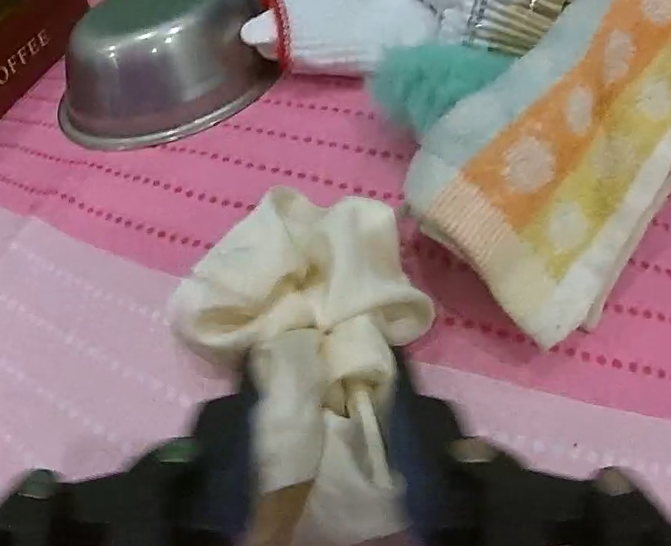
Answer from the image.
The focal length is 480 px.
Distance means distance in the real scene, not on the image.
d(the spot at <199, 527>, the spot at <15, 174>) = 20.4 centimetres
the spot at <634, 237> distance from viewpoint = 11.8 centimetres
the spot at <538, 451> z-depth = 11.4 centimetres
